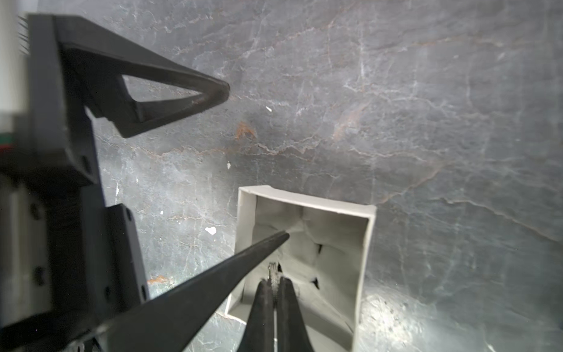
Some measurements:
**Question:** Does the gap between the lens and point <459, 246> exceed 5.5 cm? (Y/N)
**Answer:** Y

**Question:** Does the gap between the lens and point <305, 118> exceed 20 cm? (Y/N)
**Answer:** N

**Question:** Does the gap between the lens and point <478, 173> exceed 20 cm? (Y/N)
**Answer:** N

**Question:** Does the gap between the lens and point <140, 11> exceed 10 cm? (Y/N)
**Answer:** Y

**Question:** Does the gap between the lens and point <235, 125> exceed 30 cm? (Y/N)
**Answer:** N

**Question:** Does the gap between the lens and point <407, 28> exceed 20 cm? (Y/N)
**Answer:** N

**Question:** Compute the depth of point <444, 140> in camera coordinates. No need to be exact.
**Answer:** About 11 cm

